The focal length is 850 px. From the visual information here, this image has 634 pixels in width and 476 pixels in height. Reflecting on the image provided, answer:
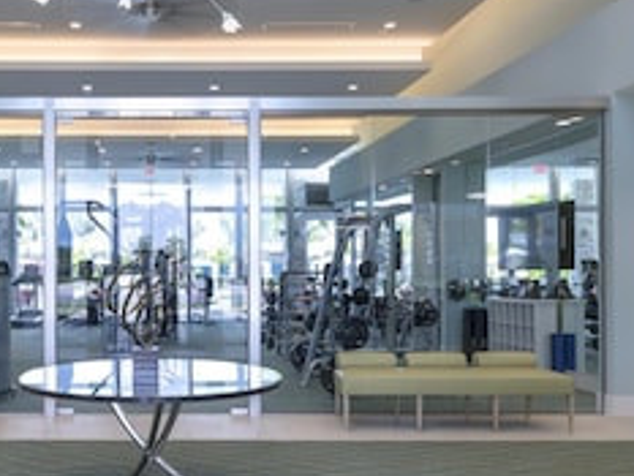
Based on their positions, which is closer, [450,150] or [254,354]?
[254,354]

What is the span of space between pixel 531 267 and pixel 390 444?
430 centimetres

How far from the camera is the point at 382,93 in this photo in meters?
13.9

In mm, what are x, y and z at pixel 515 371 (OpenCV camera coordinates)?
(1731, 1225, 8083)

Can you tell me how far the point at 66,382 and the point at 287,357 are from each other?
624 centimetres

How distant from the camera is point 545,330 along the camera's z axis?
10863 mm

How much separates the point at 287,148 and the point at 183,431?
12.2 ft

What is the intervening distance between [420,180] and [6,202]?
4772mm

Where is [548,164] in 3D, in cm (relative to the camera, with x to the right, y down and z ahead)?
(243, -78, 994)

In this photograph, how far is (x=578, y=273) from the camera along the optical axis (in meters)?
10.5

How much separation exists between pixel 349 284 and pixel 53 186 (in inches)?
142

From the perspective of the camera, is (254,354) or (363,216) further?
(363,216)

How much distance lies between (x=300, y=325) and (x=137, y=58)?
4389 millimetres

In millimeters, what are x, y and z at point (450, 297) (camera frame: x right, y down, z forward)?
(1427, 694, 9958)

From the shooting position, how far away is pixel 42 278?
8328 mm

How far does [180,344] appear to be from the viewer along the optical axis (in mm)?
9513

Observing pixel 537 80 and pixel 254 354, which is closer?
pixel 254 354

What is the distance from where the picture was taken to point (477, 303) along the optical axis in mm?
10266

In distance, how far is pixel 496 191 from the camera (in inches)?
393

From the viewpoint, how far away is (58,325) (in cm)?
818

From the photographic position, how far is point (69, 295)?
850 cm
